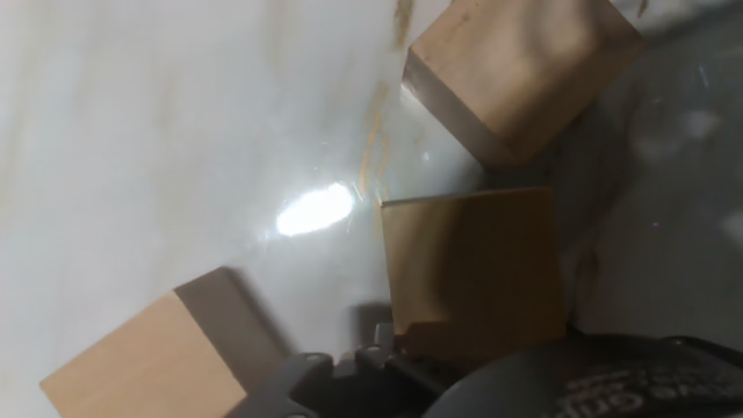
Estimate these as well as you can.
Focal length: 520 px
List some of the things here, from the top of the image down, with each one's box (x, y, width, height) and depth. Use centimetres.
wooden block: [403, 0, 241, 170]; 18.2 cm
wooden block: [382, 189, 183, 183]; 17.1 cm
wooden block: [41, 268, 249, 150]; 18.7 cm

